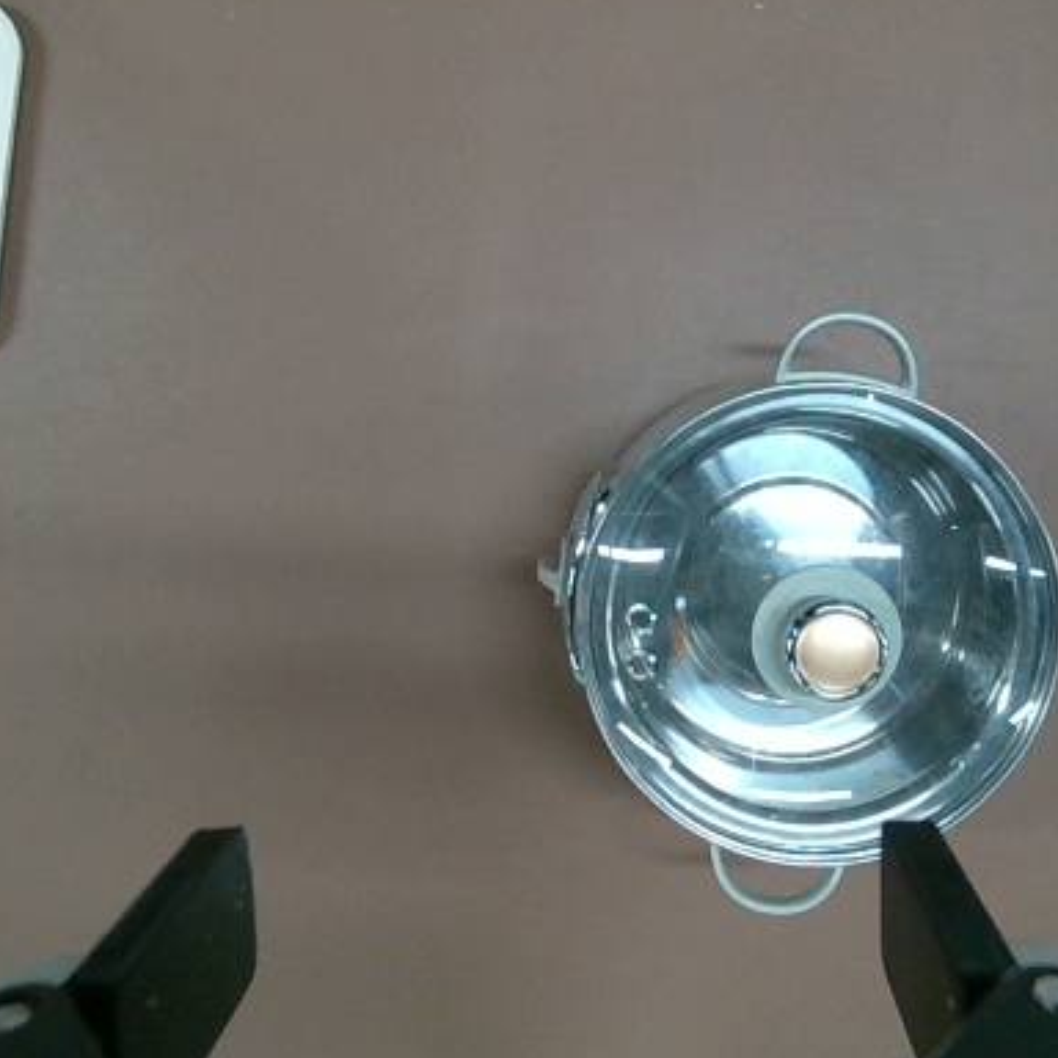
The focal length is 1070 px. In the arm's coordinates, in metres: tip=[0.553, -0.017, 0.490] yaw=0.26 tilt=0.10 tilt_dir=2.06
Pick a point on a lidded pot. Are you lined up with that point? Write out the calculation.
Lidded pot: at (819, 615)
Where the gripper would land: (627, 551)
Offset right in the image ≈ 0.088 m
Offset up in the image ≈ -0.022 m
Image right, in the arm's axes = (cos(yaw), sin(yaw)) = (cos(0.26), sin(0.26)) = (0.966, 0.257)
Image up, in the arm's axes = (-sin(yaw), cos(yaw)) = (-0.257, 0.966)
Move = offset right × image right + offset up × image up = 0.088 × (0.966, 0.257) + (-0.022) × (-0.257, 0.966) = (0.091, 0.001) m
Goal = tip + move = (0.553, -0.017) + (0.091, 0.001) = (0.644, -0.016) m
Distance to move = √(0.091² + 0.001²) = 0.091 m
Lined up (within 0.02 m)? 0.091 ≥ 0.02, so no
